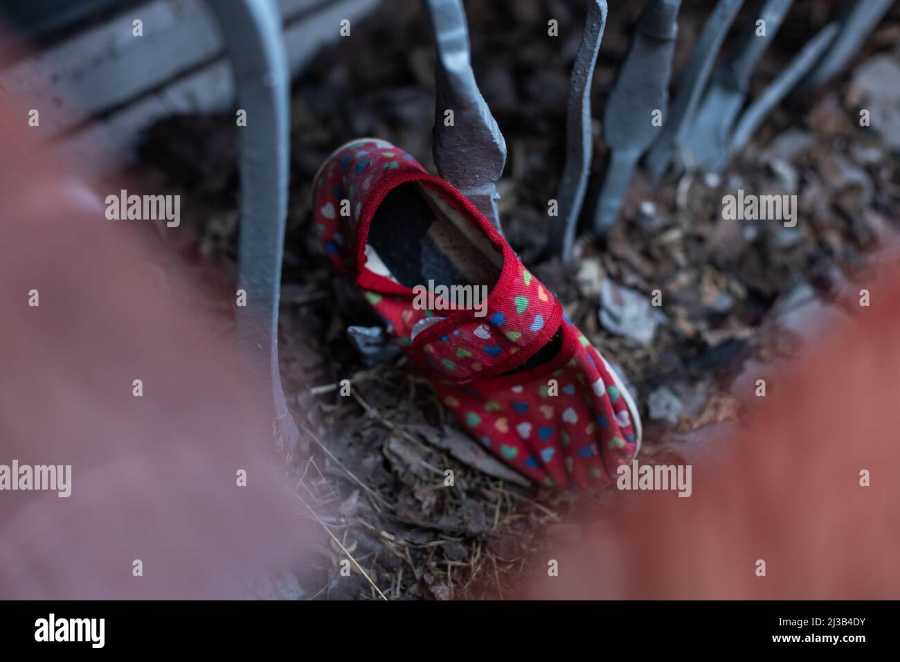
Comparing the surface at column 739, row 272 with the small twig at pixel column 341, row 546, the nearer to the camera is the small twig at pixel column 341, row 546.
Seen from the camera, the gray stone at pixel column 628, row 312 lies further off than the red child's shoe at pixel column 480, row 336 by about 0.106 meters.
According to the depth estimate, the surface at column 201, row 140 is 0.524 meters from the camera.
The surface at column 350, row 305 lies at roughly 0.469 meters from the camera.
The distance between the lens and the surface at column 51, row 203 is 0.410 meters.
